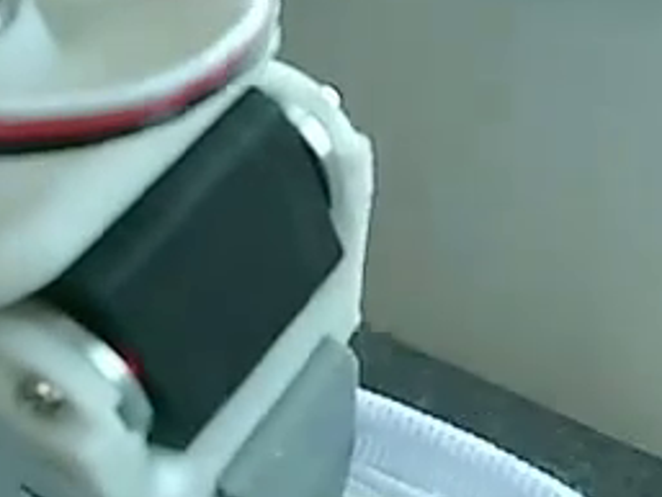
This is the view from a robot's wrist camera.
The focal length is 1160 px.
depth margin the surface at (289, 410) over the surface at (194, 204) (cm) = 2.2
excess range of the surface at (544, 433) relative to the surface at (271, 294) (cm) = 42.2
the surface at (328, 441) / the surface at (130, 117) distance (cm) = 5.6
